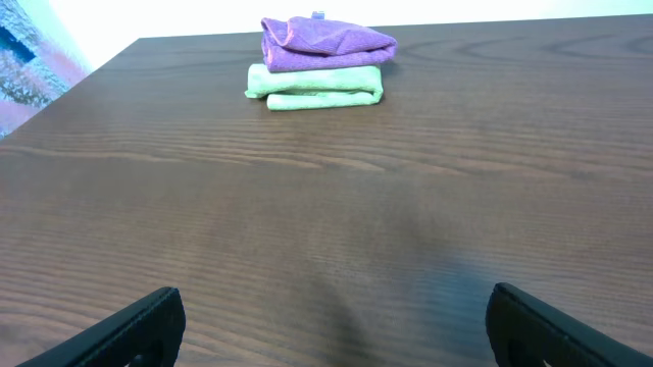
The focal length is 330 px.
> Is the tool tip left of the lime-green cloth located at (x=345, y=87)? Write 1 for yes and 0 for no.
1
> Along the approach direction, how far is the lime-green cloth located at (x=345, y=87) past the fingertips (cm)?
32.3 centimeters or so.
